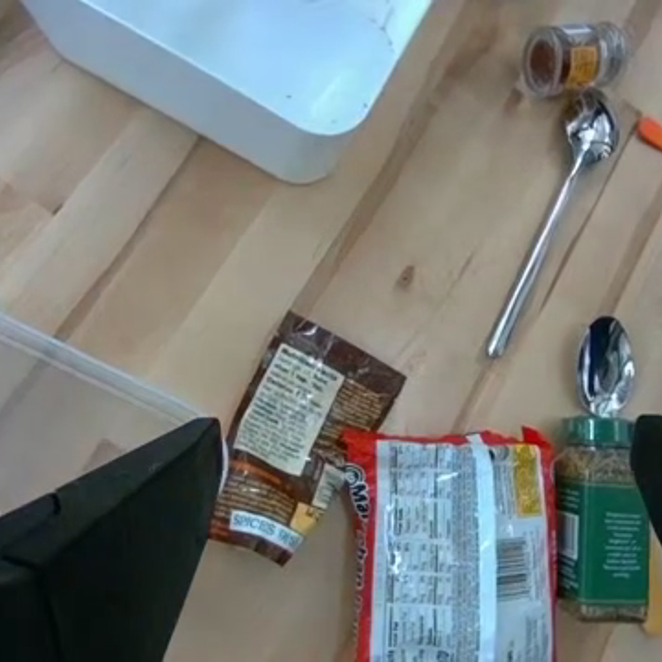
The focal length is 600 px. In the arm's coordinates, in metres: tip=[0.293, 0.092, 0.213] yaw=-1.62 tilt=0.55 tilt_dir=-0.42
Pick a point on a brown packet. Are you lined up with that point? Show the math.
Brown packet: at (322, 388)
Going straight down, the gripper lands at: (308, 437)
Error right in the image ≈ 0.008 m
Error up in the image ≈ 0.026 m
Image right, in the arm's axes = (cos(yaw), sin(yaw)) = (cos(-1.62), sin(-1.62)) = (-0.049, -0.999)
Image up, in the arm's axes = (-sin(yaw), cos(yaw)) = (0.999, -0.049)
Move = error right × image right + error up × image up = 0.008 × (-0.049, -0.999) + 0.026 × (0.999, -0.049) = (0.026, -0.009) m
New position = tip + move = (0.293, 0.092) + (0.026, -0.009) = (0.319, 0.083) m
Distance to move = √(0.026² + (-0.009)²) = 0.028 m
Lined up (within 0.02 m)? 0.028 ≥ 0.02, so no
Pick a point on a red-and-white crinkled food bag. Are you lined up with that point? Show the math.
Red-and-white crinkled food bag: at (449, 493)
Going straight down, the gripper lands at: (308, 437)
Error right in the image ≈ 0.071 m
Error up in the image ≈ -0.029 m
Image right, in the arm's axes = (cos(yaw), sin(yaw)) = (cos(-1.62), sin(-1.62)) = (-0.049, -0.999)
Image up, in the arm's axes = (-sin(yaw), cos(yaw)) = (0.999, -0.049)
Move = error right × image right + error up × image up = 0.071 × (-0.049, -0.999) + (-0.029) × (0.999, -0.049) = (-0.032, -0.070) m
New position = tip + move = (0.293, 0.092) + (-0.032, -0.070) = (0.261, 0.022) m
Distance to move = √((-0.032)² + (-0.070)²) = 0.077 m
Lined up (within 0.02 m)? 0.077 ≥ 0.02, so no
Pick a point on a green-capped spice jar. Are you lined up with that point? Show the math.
Green-capped spice jar: at (604, 536)
Going straight down, the gripper lands at: (308, 437)
Error right in the image ≈ 0.154 m
Error up in the image ≈ -0.053 m
Image right, in the arm's axes = (cos(yaw), sin(yaw)) = (cos(-1.62), sin(-1.62)) = (-0.049, -0.999)
Image up, in the arm's axes = (-sin(yaw), cos(yaw)) = (0.999, -0.049)
Move = error right × image right + error up × image up = 0.154 × (-0.049, -0.999) + (-0.053) × (0.999, -0.049) = (-0.060, -0.151) m
New position = tip + move = (0.293, 0.092) + (-0.060, -0.151) = (0.233, -0.059) m
Distance to move = √((-0.060)² + (-0.151)²) = 0.162 m
Lined up (within 0.02 m)? 0.162 ≥ 0.02, so no
